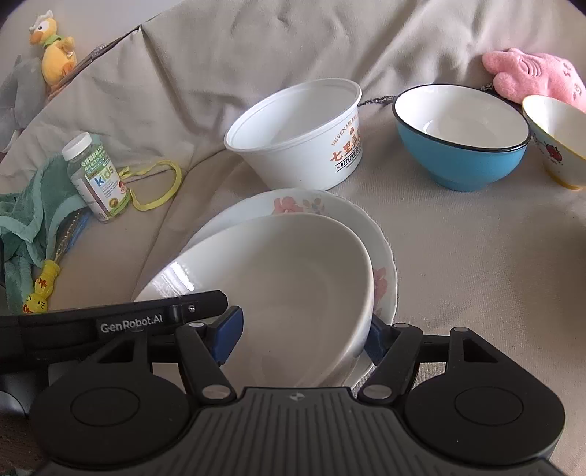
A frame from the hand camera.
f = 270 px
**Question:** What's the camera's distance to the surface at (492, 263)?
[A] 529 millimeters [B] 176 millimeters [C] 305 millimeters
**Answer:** [B]

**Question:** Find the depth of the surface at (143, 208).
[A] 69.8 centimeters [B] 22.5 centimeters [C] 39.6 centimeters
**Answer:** [C]

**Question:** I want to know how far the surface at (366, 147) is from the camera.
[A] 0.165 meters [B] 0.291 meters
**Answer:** [B]

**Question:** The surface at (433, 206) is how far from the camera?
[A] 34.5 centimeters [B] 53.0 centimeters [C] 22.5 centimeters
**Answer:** [C]

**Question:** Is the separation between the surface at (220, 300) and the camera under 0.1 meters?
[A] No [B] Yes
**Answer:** [A]

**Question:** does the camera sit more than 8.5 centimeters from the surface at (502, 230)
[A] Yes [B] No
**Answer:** [A]

